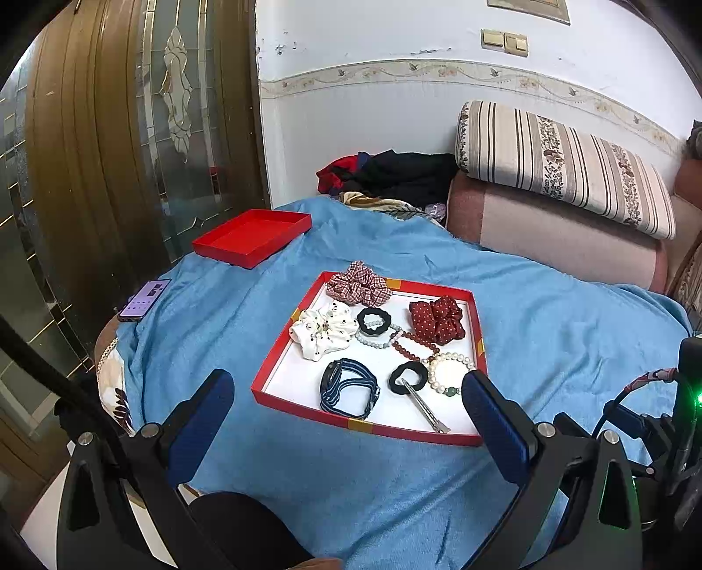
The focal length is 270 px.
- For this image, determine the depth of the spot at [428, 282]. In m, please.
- around 0.495 metres
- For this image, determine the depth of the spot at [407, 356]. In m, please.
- around 0.336 metres
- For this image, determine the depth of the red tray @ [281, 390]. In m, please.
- around 0.299 metres
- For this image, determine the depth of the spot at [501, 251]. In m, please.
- around 0.638 metres
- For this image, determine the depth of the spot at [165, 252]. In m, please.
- around 0.807 metres
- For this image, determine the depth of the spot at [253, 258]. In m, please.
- around 0.532 metres
